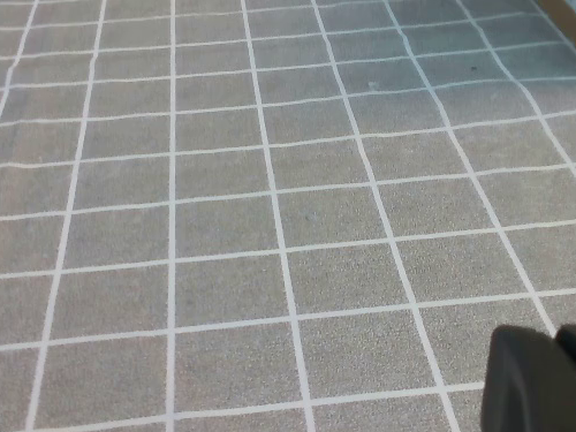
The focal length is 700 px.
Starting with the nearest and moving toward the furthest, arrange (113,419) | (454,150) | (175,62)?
(113,419)
(454,150)
(175,62)

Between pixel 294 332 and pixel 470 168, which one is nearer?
pixel 294 332

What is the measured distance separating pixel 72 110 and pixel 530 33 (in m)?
0.278

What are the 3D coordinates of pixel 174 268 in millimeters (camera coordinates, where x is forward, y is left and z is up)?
(294, 48, -22)

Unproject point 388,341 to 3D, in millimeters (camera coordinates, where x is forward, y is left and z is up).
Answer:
(262, -38, -47)

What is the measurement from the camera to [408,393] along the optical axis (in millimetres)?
245

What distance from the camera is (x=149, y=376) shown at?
253 millimetres

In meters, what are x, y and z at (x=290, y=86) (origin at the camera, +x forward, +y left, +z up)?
(0.401, -0.002, 0.074)

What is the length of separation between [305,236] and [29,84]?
20.9 cm

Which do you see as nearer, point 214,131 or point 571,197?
point 571,197

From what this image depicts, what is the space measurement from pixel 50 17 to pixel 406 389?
1.199 ft

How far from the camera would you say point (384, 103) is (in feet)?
1.266

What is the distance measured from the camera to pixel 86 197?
33.2 cm

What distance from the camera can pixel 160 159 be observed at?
1.159 feet

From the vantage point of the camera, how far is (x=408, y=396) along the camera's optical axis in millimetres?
243

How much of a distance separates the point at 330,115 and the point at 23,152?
6.34 inches

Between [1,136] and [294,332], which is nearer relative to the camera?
[294,332]

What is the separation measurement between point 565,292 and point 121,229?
0.620 feet

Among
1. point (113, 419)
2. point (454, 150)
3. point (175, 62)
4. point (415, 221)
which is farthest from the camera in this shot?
point (175, 62)

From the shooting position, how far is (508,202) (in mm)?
321

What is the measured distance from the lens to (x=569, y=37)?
0.428 m

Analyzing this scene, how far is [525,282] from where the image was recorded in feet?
0.929

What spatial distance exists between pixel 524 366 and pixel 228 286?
200 millimetres
